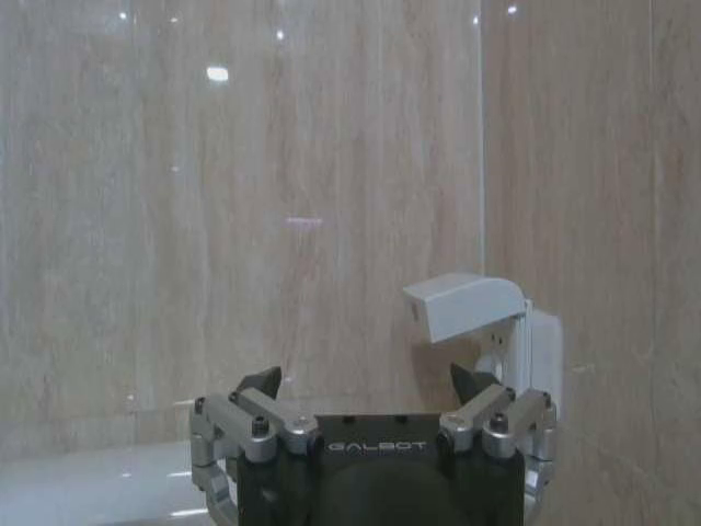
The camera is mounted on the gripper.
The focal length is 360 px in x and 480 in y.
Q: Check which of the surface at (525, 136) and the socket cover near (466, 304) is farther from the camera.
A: surface at (525, 136)
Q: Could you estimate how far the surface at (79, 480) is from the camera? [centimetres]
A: 27.5
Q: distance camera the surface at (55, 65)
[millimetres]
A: 397
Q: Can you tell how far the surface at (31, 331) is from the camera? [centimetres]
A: 37.1
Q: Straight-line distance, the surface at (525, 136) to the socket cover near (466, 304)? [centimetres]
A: 20.7
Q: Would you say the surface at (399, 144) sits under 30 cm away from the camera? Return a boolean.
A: False
